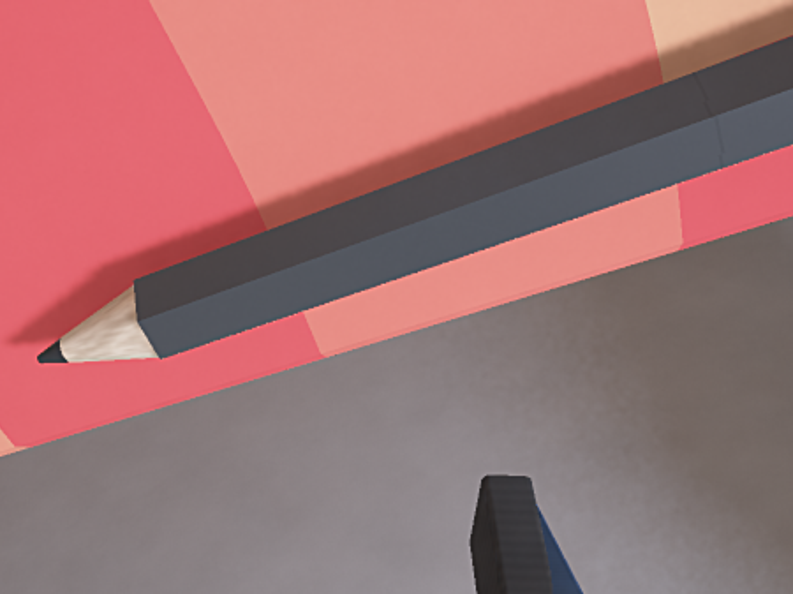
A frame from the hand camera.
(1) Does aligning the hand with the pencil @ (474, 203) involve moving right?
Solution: Yes.
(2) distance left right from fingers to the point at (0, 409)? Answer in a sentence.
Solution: Lining my fingers up with the point at (0, 409) takes a sideways move of 2.2 centimeters left.
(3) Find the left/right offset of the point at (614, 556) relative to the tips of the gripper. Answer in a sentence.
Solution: Measured sideways from the fingers, the position of the point at (614, 556) is 18.1 centimeters right.
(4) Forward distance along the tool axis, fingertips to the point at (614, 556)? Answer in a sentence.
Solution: The along-axis distance from the fingertips to the point at (614, 556) works out to 23.9 centimeters.
